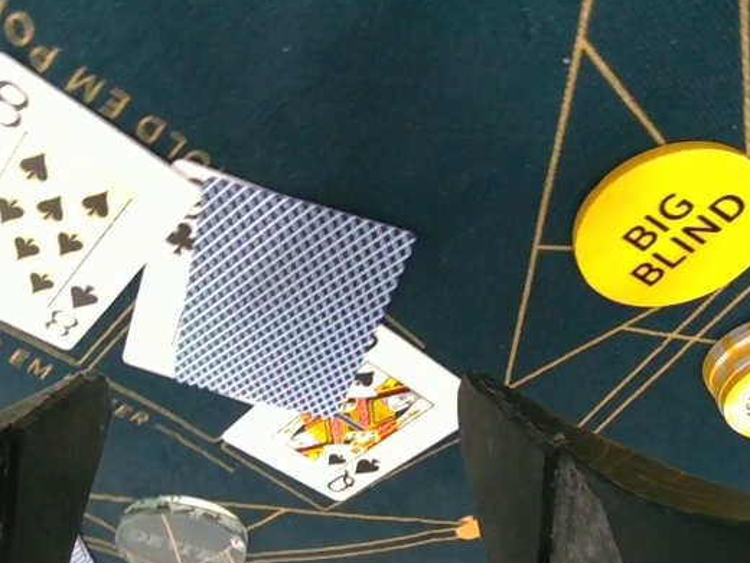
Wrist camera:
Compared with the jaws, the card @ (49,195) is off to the left.
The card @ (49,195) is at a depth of 181 millimeters.
